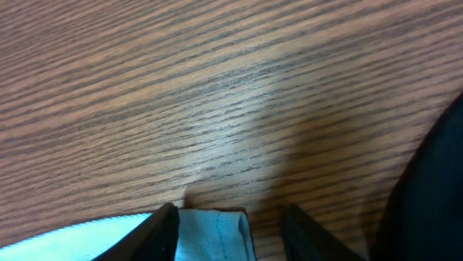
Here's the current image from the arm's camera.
Before grasping, in my camera's picture, do I need to go up or down to point straight at the pale blue fabric seen at (214, 235)?

down

What left-right shift would put the TCP in line with the pale blue fabric seen at (214, 235)? Report lengths in cm.

left by 0.6

